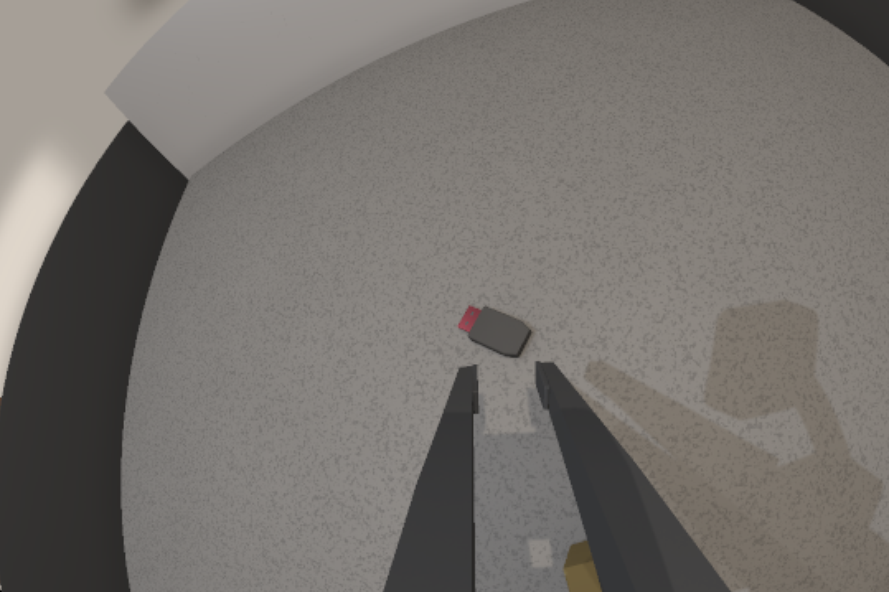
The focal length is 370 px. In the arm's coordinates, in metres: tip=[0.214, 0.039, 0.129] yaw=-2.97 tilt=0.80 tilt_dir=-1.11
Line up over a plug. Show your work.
Plug: pixel (495, 330)
Going straight down, the gripper lands at: (530, 395)
Gap right in the picture ≈ -0.014 m
Gap up in the picture ≈ 0.035 m
Picture right, in the arm's axes = (cos(yaw), sin(yaw)) = (cos(-2.97), sin(-2.97)) = (-0.985, -0.171)
Picture up, in the arm's axes = (-sin(yaw), cos(yaw)) = (0.171, -0.985)
Move = gap right * picture right + gap up * picture up = -0.014 * (-0.985, -0.171) + 0.035 * (0.171, -0.985) = (0.020, -0.032) m
Goal = tip + move = (0.214, 0.039) + (0.020, -0.032) = (0.234, 0.007) m
Distance to move = sqrt(0.020^2 + (-0.032)^2) = 0.038 m
Lined up to begin with (within 0.02 m)? 0.038 >= 0.02, so no
